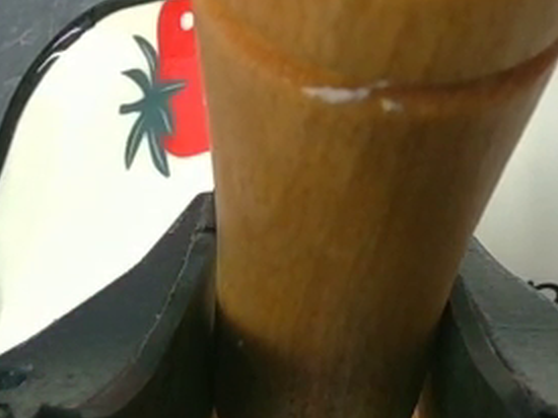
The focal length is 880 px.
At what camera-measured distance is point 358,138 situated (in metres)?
0.067

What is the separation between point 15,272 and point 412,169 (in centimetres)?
24.6

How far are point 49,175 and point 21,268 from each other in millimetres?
32

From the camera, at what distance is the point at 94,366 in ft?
0.268

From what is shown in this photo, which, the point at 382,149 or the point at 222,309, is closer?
the point at 382,149

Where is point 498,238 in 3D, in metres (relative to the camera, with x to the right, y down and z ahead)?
(0.051, 0.007, 0.200)

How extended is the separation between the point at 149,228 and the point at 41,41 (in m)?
0.127

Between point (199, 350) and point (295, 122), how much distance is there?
48mm

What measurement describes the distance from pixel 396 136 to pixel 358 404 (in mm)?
50

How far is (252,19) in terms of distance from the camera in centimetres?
6.1

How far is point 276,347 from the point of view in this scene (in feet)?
0.322

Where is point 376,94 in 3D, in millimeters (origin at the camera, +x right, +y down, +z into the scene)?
(7, -8, 63)

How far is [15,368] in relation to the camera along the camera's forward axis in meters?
0.082

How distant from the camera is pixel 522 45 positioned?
0.199ft

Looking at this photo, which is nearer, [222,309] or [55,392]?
[55,392]

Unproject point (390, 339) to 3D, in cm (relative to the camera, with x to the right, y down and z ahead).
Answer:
(1.2, 1.4, 9.6)

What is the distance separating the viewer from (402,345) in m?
0.098

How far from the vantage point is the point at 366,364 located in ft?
0.325

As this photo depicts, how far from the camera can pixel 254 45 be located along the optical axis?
0.207 ft
